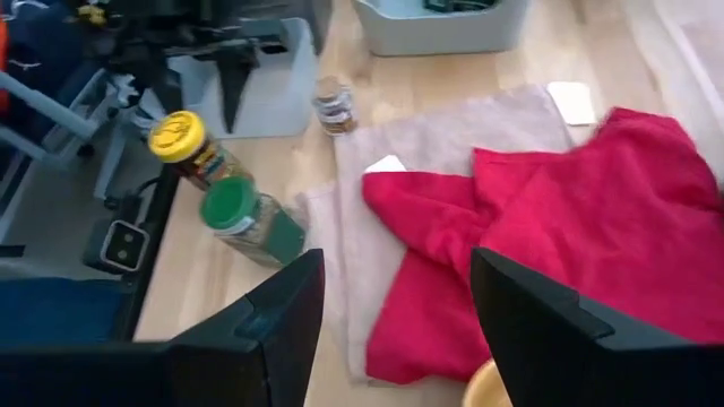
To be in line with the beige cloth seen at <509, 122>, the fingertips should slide one hundred thirty-nine millimetres to the right.
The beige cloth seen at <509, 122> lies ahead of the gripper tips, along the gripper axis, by two hundred eighty-two millimetres.
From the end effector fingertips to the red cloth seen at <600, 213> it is two hundred sixty-two millimetres.
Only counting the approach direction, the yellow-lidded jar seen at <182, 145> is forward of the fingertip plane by two hundred fourteen millimetres.
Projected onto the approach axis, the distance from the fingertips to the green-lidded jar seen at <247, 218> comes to one hundred fifty-three millimetres.
